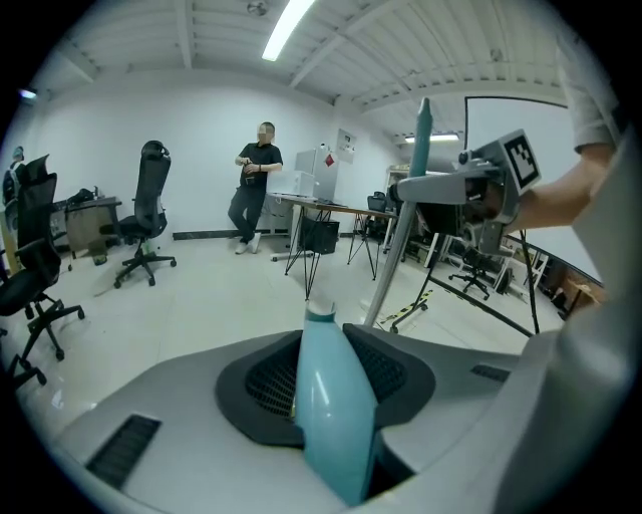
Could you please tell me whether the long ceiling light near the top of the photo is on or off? The long ceiling light is on.
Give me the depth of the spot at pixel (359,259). 7.3 ft
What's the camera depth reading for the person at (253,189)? 5.2 ft
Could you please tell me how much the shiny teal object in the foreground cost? Sorry, the photo can't tell me that.
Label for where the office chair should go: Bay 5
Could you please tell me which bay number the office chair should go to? The office chair should go to bay 5.
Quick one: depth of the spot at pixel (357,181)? 10.1 ft
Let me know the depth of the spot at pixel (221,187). 6.3 ft
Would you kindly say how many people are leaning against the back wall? There is one person leaning against the back wall.
